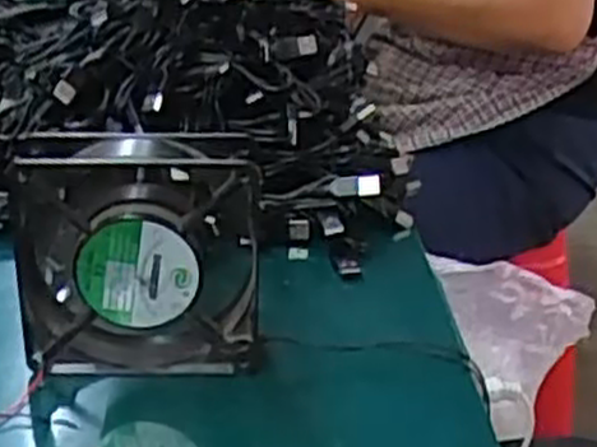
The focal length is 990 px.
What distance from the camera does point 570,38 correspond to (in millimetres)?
1083

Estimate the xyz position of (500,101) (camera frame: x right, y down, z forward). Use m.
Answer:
(0.232, -0.141, 1.142)

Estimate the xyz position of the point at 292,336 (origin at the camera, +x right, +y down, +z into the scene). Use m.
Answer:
(-0.003, 0.059, 0.518)

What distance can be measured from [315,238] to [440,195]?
0.452 m

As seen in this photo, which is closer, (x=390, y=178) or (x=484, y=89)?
(x=390, y=178)

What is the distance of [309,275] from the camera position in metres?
0.606

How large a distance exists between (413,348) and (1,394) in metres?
0.214

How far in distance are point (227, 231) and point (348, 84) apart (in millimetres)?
168

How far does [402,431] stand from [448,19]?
720mm

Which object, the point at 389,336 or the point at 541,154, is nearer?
the point at 389,336

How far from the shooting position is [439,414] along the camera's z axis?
0.484 meters

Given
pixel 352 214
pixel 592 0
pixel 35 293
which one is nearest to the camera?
pixel 35 293

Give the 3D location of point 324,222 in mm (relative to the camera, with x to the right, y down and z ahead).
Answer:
(16, -1, 619)

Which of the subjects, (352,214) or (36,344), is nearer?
(36,344)

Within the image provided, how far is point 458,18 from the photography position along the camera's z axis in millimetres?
1098

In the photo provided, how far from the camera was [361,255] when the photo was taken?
61.8 centimetres

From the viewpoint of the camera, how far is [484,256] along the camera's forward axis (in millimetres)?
1147

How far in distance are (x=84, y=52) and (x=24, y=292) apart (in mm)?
232

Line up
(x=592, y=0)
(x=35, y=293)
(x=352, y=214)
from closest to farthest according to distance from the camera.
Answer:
(x=35, y=293) < (x=352, y=214) < (x=592, y=0)

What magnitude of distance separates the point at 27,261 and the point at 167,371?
0.092m

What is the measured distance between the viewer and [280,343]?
514 mm

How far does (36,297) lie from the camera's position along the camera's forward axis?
1.635 ft

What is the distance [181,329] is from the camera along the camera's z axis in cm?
52.8
